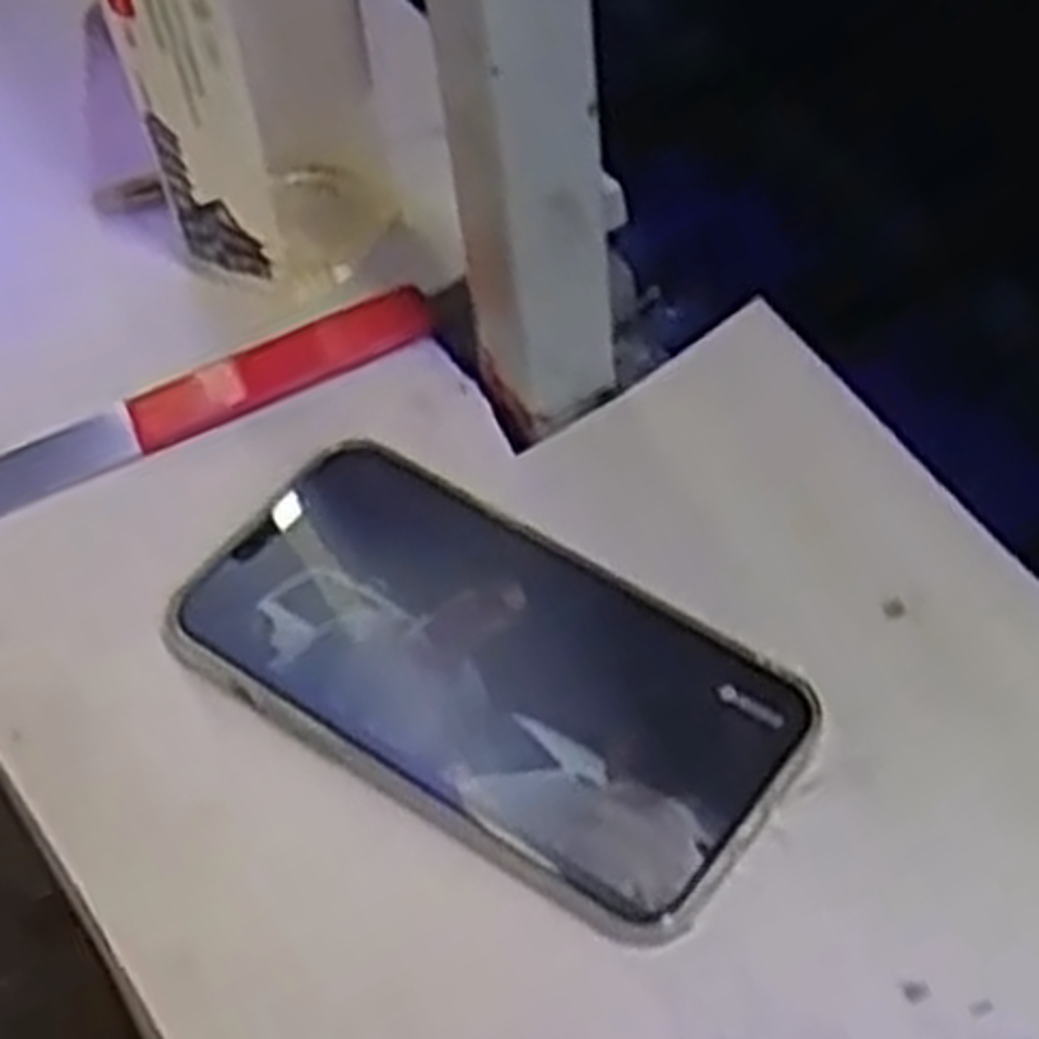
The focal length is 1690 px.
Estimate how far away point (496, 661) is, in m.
0.430
